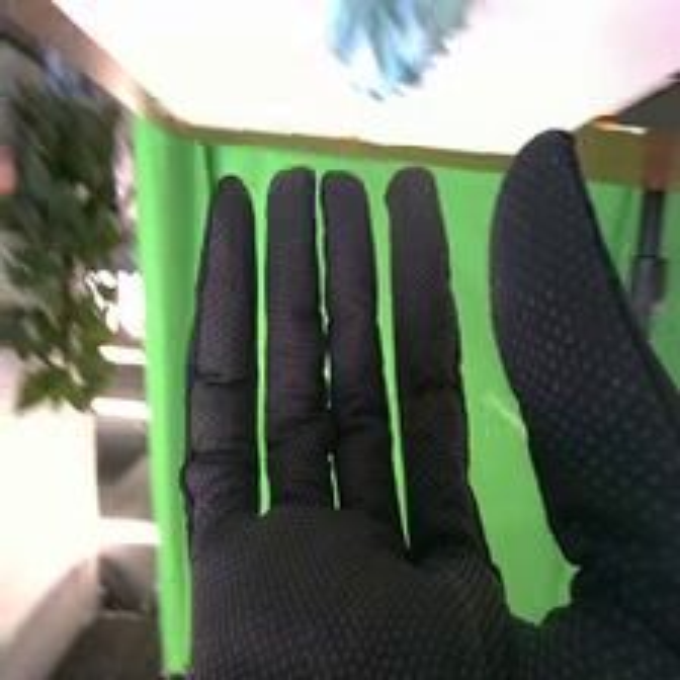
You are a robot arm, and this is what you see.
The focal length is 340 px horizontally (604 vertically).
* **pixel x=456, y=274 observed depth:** 1.17 m
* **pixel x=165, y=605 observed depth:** 1.23 m
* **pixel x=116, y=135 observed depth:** 2.30 m
